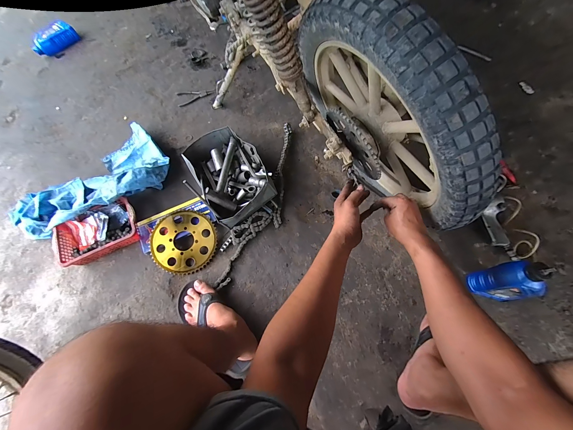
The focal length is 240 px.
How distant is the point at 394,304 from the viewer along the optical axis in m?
0.714

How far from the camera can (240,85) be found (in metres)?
1.116

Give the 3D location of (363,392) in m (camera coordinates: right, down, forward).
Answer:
(0.200, 0.461, 0.635)

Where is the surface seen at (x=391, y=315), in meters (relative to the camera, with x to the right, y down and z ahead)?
(0.301, 0.290, 0.702)

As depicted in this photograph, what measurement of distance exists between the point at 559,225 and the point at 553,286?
235mm

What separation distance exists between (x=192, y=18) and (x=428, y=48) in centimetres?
154.2

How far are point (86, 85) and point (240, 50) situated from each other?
31.42 inches

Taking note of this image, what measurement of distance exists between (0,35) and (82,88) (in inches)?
28.96

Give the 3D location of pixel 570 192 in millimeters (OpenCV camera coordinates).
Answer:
(992, -77, 853)

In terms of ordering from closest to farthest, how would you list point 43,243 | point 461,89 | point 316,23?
point 461,89 → point 316,23 → point 43,243

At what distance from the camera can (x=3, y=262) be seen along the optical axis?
0.765 metres

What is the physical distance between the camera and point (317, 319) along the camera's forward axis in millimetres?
365

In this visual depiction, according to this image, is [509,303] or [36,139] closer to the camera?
[509,303]

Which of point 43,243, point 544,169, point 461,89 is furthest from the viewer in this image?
point 544,169

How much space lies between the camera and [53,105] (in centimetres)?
106.7

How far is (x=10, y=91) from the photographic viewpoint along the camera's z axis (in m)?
1.121

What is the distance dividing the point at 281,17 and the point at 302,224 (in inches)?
22.01

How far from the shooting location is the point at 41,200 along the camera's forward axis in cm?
82.6

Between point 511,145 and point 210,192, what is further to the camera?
point 511,145

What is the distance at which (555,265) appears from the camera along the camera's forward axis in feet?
2.455

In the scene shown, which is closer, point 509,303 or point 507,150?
point 509,303

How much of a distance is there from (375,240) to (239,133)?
0.671 meters

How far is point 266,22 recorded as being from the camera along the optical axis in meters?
0.406
